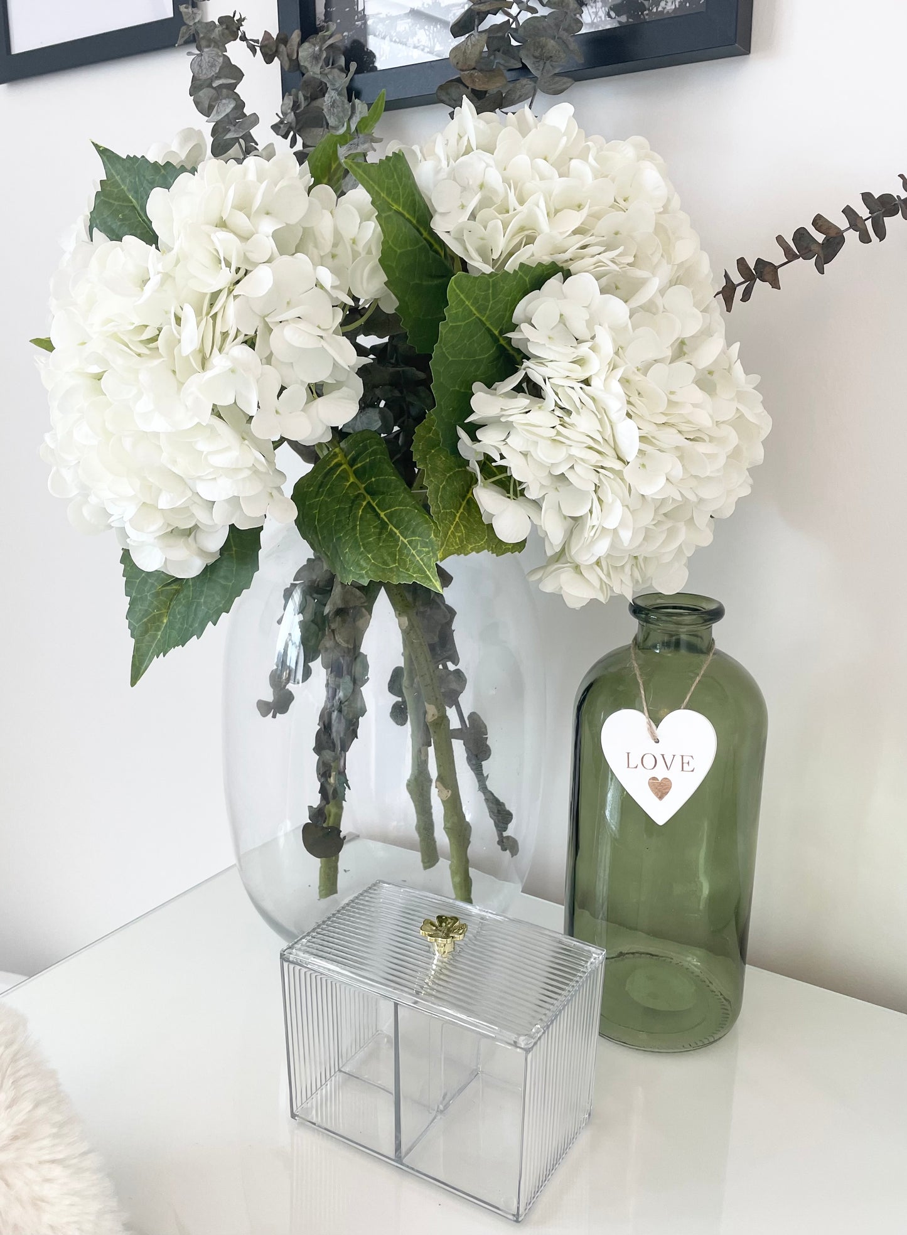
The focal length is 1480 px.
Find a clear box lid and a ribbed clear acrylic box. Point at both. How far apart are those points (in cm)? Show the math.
Clear box lid: pixel (457, 981), depth ≈ 71.7 cm
Ribbed clear acrylic box: pixel (445, 1039), depth ≈ 73.0 cm
Gap in the image plane ≈ 3.2 cm
Depth gap = 73.0 - 71.7 = 1.3 cm
Distance = sqrt(gap in the image plane^2 + depth gap^2) = sqrt(3.2^2 + 1.3^2) = 3.5 cm
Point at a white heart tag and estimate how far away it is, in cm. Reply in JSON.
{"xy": [659, 759], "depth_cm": 76.9}
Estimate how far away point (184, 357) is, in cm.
65.9
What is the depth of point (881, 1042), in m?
0.801
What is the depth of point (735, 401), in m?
0.705
